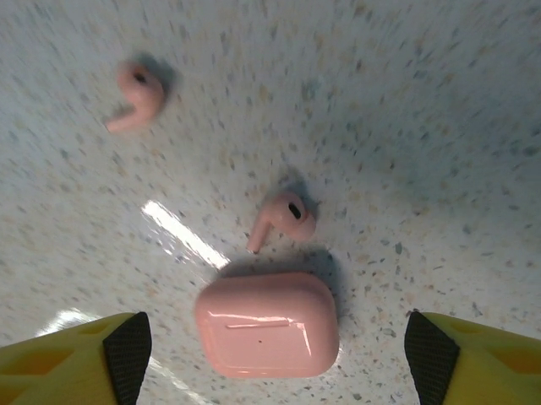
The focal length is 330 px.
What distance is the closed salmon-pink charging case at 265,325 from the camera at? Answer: about 0.131 metres
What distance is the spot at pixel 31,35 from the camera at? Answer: about 0.144 metres
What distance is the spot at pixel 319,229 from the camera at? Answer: about 0.139 metres
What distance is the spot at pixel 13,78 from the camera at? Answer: about 0.150 metres
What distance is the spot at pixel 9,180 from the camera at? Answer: about 0.162 metres
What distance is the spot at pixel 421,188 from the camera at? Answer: about 0.128 metres
